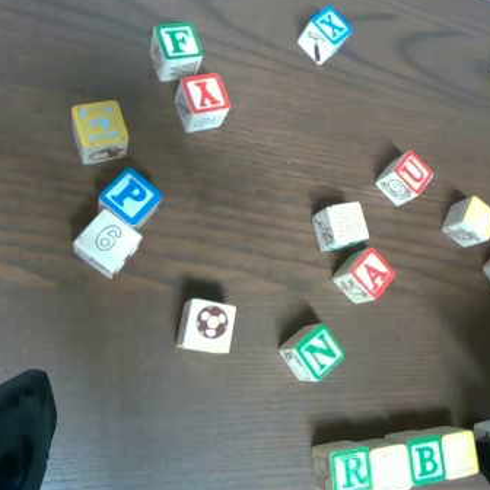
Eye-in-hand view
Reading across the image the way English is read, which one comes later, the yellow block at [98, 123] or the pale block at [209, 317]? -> The pale block.
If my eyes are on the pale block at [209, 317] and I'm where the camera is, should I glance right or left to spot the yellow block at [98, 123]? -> Left.
